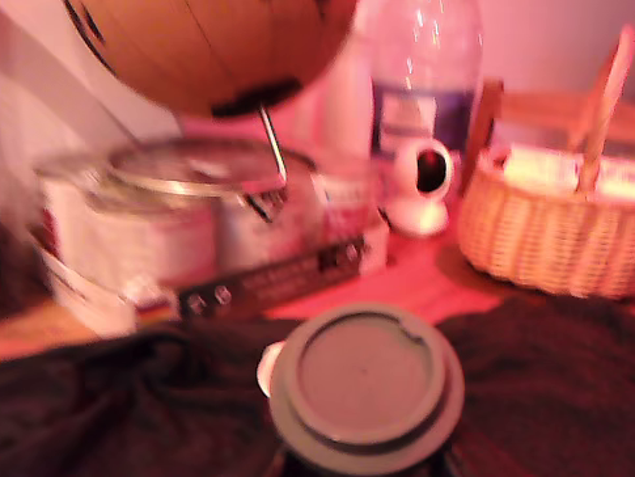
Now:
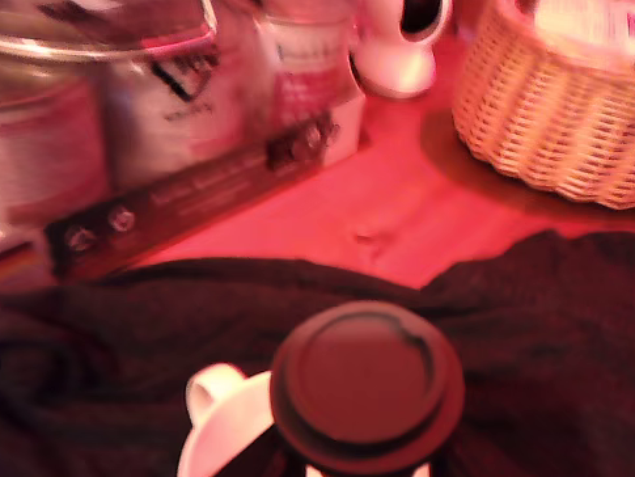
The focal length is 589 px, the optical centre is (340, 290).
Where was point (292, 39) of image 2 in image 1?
[335, 188]
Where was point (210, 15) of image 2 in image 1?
[282, 170]
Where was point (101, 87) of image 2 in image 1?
[216, 212]
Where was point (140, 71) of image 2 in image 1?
[240, 203]
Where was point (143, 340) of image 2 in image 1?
[235, 353]
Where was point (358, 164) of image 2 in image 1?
[386, 276]
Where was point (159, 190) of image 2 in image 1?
[246, 278]
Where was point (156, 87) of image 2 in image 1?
[249, 213]
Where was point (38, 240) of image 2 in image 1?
[173, 301]
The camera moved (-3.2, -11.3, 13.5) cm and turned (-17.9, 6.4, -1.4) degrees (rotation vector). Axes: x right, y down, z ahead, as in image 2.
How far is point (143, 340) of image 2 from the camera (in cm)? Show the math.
Same point in image 1: (235, 353)
Lens distortion: small
With the camera's turn undone = (235, 353) rotated by (17.9, -6.4, 1.4) degrees = (163, 162)
Parallax in y = 162 − 340 = -178 px
Pixels from centre = 162 − 290 = -128 px
Depth = (focal length × move down − pixels from centre × move ahead) ÷ parallax = (589 × (-11.3) − (-128) × 13.5) ÷ (-178) = (-6655.7 − (-1728)) ÷ (-178) = -4927.7 ÷ (-178) = 27.7 cm
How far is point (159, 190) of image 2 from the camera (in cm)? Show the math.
Same point in image 1: (246, 278)
Lens distortion: small
With the camera's turn undone = (246, 278) rotated by (17.9, -6.4, 1.4) degrees = (171, 80)
Parallax in y = 80 − 190 = -110 px
Pixels from centre = 80 − 290 = -210 px
Depth = (focal length × move down − pixels from centre × move ahead) ÷ parallax = (589 × (-11.3) − (-210) × 13.5) ÷ (-110) = (-6655.7 − (-2835)) ÷ (-110) = -3820.7 ÷ (-110) = 34.7 cm
